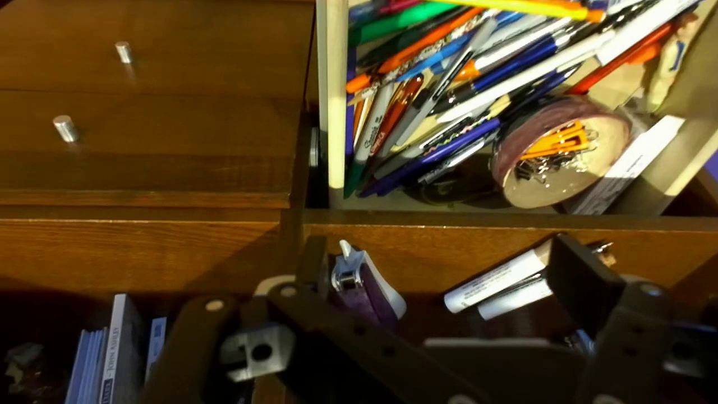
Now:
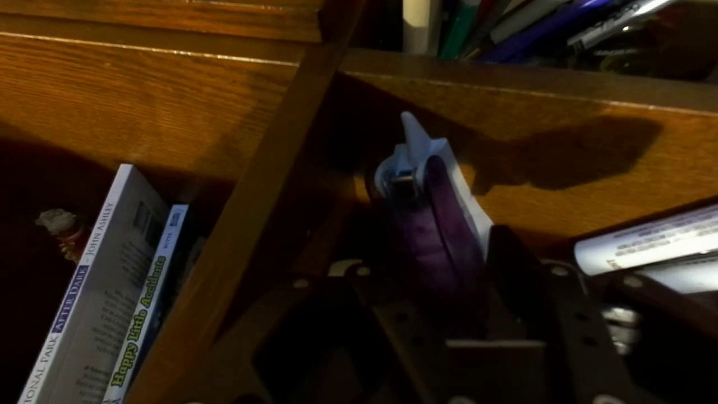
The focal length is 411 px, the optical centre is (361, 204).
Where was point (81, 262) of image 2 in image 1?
[104, 378]
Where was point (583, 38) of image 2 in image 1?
[425, 178]
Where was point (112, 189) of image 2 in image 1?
[114, 314]
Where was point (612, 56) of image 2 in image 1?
[443, 185]
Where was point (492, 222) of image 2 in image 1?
[396, 291]
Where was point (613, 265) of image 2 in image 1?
[465, 304]
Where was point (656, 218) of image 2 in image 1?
[479, 275]
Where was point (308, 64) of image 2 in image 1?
[284, 221]
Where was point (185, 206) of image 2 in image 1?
[164, 319]
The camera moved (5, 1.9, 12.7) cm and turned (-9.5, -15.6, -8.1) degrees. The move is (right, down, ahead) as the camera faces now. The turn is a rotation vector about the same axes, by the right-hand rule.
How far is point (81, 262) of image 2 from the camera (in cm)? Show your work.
Same point in image 1: (104, 378)
Lens distortion: small
Corrected for the turn = (104, 378) rotated by (9.5, 15.6, 8.1) degrees = (234, 263)
Shift in x = 234 - 81 = 153 px
Pixels from centre = 234 - 361 = -127 px
Depth = (focal length * move right - pixels from centre * move ahead) / shift = (411 * 5 - (-127) * 12.7) / 153 = (2055 - (-1612.9)) / 153 = 3667.9 / 153 = 24.0 cm
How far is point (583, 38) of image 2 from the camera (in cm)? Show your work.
Same point in image 1: (425, 178)
Lens distortion: small
Corrected for the turn = (425, 178) rotated by (9.5, 15.6, 8.1) degrees = (560, 122)
Shift in y = 122 - 38 = 84 px
Pixels from centre = 122 - 204 = -82 px
Depth = (focal length * move down - pixels from centre * move ahead) / shift = (411 * 1.9 - (-82) * 12.7) / 84 = (780.9 - (-1041.4)) / 84 = 1822.3 / 84 = 21.7 cm
